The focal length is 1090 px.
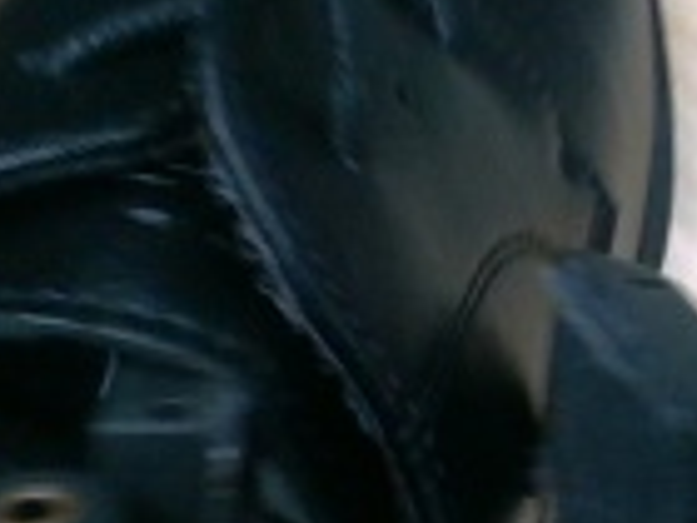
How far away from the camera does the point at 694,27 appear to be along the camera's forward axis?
0.715 feet

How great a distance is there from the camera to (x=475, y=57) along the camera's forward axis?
0.132 meters

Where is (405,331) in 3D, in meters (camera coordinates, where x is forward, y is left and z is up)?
(0.088, -0.005, -0.006)

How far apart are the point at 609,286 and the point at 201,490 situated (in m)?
0.043

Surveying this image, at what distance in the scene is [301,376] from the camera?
0.285 ft

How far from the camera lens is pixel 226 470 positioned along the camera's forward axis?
0.249 ft

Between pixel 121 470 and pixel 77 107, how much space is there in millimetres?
35

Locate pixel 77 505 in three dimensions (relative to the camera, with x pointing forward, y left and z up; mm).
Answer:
(70, 18, -16)

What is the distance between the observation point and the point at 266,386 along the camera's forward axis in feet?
0.281

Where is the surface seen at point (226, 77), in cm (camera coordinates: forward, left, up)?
(8.9, 1.0, 1.5)

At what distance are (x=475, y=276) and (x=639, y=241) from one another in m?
0.086

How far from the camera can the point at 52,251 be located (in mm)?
90

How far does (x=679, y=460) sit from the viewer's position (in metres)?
0.076

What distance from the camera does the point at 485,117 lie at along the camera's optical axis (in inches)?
4.92

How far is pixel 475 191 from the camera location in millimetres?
112

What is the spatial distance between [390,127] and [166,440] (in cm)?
3.9

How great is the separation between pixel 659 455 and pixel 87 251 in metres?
0.048

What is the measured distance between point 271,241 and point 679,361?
1.29 inches
